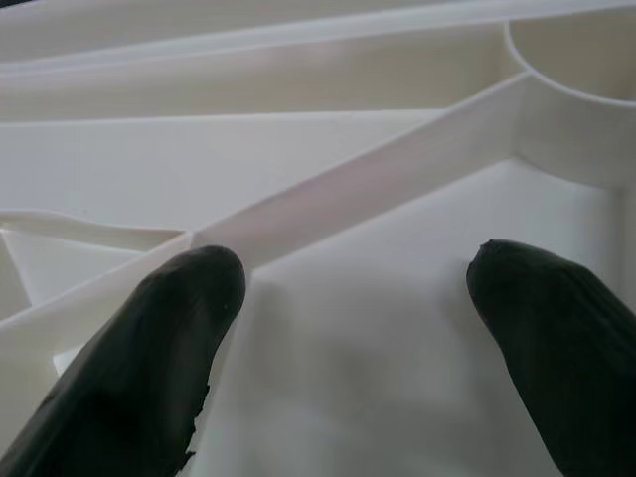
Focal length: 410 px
Please report the distance between the lens and the raised diagonal rib at (378, 179). 113 mm, roughly.
Tell me the distance from the viewpoint to the surface at (474, 316). The camera is 104 mm from the surface at (474, 316).
Depth to the surface at (411, 156), please. 109 mm, roughly.
Tell me the distance between the camera and the surface at (285, 331). Its depth is about 116 mm.
How long would a straight line from the raised diagonal rib at (378, 179) to the surface at (411, 156) be? Around 11 mm.
At what distance from the camera does the surface at (398, 370) appear? 104 mm, roughly.
